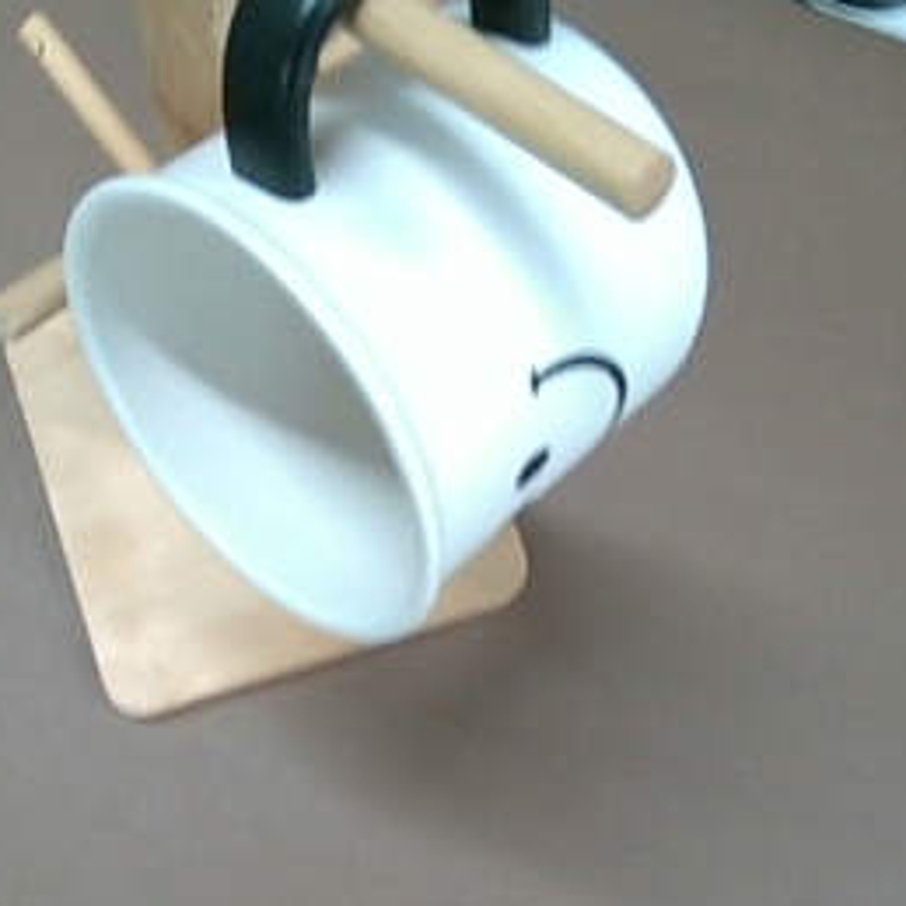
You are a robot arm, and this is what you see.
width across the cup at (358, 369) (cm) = 12
